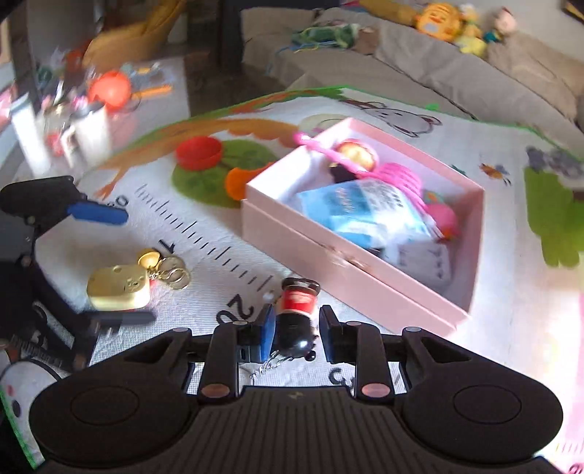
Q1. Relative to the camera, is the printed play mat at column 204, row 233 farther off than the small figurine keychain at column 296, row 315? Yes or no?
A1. Yes

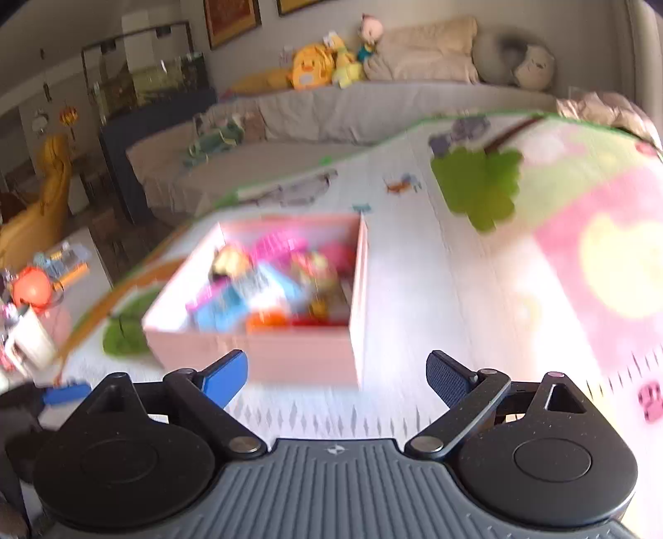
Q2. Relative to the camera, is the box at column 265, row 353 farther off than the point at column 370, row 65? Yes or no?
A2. No

